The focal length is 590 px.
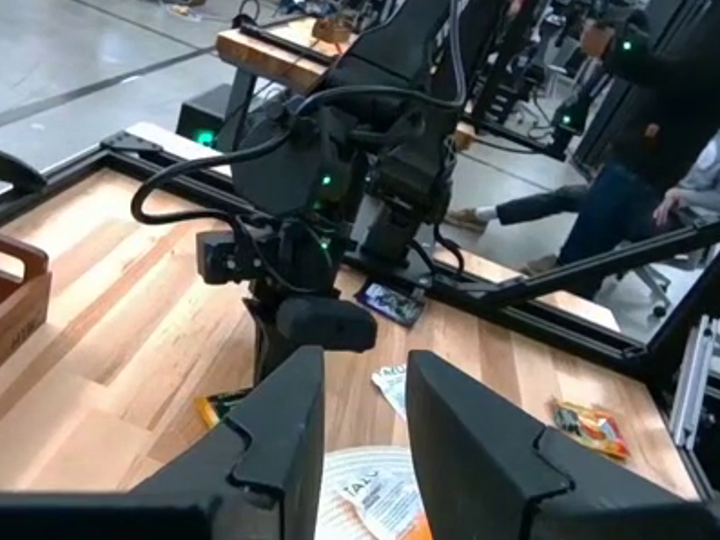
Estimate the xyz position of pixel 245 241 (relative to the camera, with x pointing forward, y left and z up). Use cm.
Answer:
(42.5, 8.4, 2.0)

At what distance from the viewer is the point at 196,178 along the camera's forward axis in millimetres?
739

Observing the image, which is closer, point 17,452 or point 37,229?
point 17,452

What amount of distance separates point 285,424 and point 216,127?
2039mm

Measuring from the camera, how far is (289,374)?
0.090 meters

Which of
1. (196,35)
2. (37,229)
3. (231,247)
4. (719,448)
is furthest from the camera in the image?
(196,35)

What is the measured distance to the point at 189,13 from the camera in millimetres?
4934

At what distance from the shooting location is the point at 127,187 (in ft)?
2.239

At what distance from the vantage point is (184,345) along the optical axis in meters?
0.493

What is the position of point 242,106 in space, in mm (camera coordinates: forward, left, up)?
(1678, 343, 472)

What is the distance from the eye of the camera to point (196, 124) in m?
2.026

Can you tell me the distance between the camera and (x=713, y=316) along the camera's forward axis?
69.1 cm

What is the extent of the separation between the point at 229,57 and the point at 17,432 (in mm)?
1423

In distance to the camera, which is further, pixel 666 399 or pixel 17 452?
pixel 666 399

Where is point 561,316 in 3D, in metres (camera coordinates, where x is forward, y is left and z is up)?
(0.759, -0.253, -0.059)

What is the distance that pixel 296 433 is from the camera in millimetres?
70

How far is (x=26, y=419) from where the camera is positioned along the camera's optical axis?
37.4 centimetres

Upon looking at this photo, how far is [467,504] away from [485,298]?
66.5cm

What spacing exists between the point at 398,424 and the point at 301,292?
0.526 feet

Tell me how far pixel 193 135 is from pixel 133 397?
5.799 ft

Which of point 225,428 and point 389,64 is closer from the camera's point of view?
point 225,428

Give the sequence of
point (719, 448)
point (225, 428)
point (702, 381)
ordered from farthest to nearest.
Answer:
point (719, 448) > point (702, 381) > point (225, 428)

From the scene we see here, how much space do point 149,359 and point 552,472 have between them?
1.464 feet
